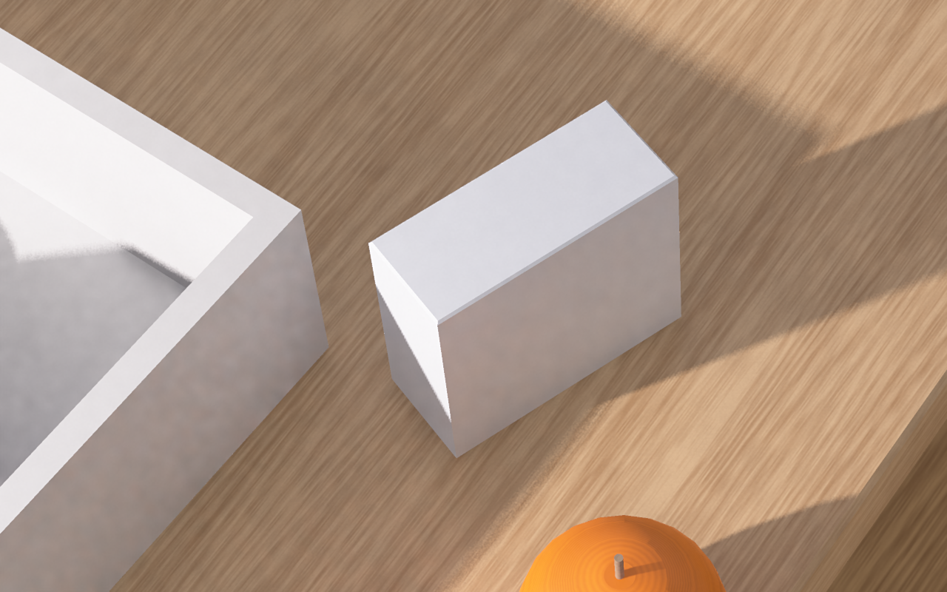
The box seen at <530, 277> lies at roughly 88 centimeters from the camera.
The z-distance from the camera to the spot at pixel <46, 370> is 96 centimeters.
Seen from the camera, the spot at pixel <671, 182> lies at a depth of 89 centimeters.
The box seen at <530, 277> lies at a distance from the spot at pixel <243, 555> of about 13 centimeters.
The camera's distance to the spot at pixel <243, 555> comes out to 92 centimeters.
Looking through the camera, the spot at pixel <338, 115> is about 101 centimeters away.
